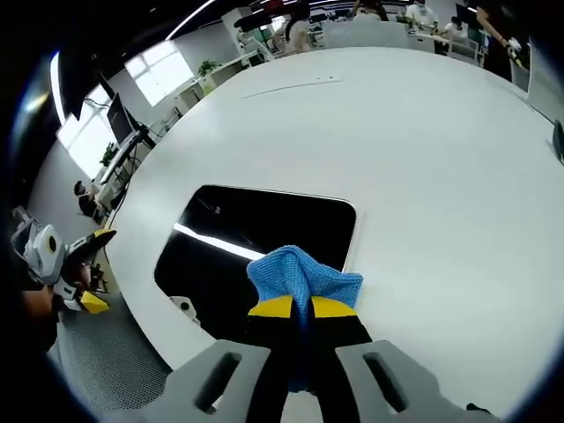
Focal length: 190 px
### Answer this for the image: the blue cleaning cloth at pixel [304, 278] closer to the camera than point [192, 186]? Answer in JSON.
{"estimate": true}

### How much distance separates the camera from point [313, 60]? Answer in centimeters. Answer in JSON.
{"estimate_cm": 54.6}

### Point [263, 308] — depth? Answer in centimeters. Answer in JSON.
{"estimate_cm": 9.0}

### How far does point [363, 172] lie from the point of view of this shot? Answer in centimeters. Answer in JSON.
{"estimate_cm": 18.4}

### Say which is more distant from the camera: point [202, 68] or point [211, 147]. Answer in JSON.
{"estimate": "point [202, 68]"}

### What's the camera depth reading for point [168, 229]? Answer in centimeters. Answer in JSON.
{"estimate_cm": 24.1}

